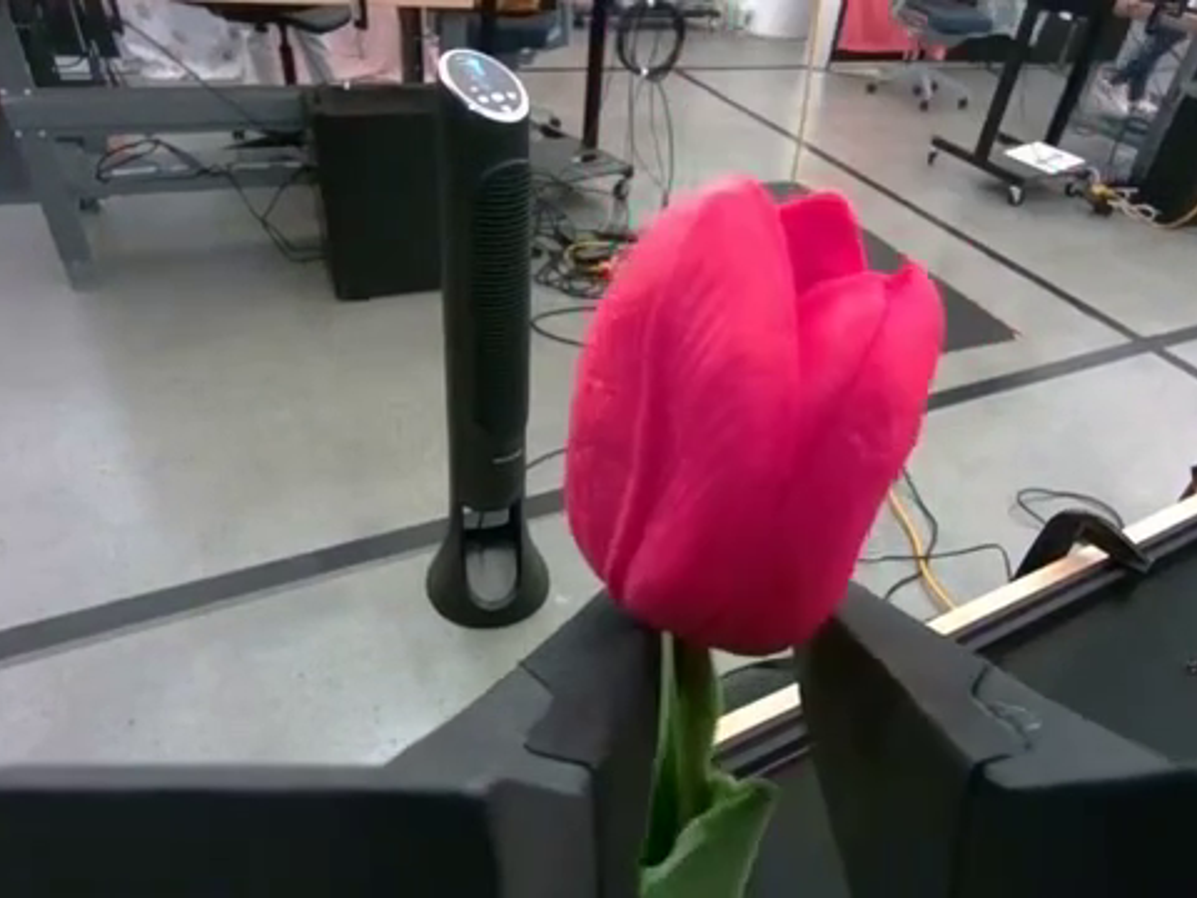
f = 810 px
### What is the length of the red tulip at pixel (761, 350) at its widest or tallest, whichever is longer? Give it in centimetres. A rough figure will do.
about 5 centimeters

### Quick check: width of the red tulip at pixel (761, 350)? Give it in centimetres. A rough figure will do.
about 4 centimeters

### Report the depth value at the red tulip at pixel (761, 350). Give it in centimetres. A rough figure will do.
about 8 centimeters

